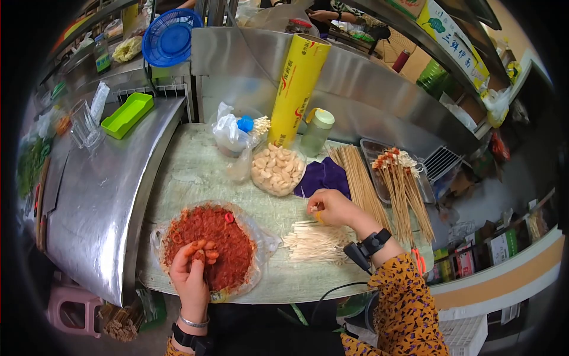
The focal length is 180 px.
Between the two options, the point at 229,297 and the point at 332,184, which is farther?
the point at 332,184

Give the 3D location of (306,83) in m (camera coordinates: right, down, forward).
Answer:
(0.031, -0.241, 0.372)

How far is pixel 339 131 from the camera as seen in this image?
725 millimetres

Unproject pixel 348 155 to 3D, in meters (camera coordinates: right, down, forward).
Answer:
(0.194, -0.116, 0.617)

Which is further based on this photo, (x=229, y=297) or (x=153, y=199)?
(x=153, y=199)

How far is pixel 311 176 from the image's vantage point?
55.6 cm

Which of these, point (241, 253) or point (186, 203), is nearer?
point (241, 253)

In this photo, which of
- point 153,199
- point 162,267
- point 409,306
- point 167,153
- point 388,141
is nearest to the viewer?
point 409,306

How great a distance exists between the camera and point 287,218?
0.47 m

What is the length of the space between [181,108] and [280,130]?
1.070 feet

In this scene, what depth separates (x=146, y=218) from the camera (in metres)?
0.35

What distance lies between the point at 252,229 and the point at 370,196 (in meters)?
0.40

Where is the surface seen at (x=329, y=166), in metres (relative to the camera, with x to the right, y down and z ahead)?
(0.116, -0.069, 0.579)

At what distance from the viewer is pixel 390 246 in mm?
306

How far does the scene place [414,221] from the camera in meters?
0.61

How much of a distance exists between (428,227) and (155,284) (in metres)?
0.84

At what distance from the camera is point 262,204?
0.47 metres

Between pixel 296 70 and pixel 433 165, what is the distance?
1052 millimetres

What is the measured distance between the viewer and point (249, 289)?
1.000ft

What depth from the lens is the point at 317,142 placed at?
59.5cm

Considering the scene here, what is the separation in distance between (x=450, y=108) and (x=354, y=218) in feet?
2.95

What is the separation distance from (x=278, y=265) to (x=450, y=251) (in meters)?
1.94

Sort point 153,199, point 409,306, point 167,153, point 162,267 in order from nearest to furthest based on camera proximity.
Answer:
point 409,306 < point 162,267 < point 153,199 < point 167,153
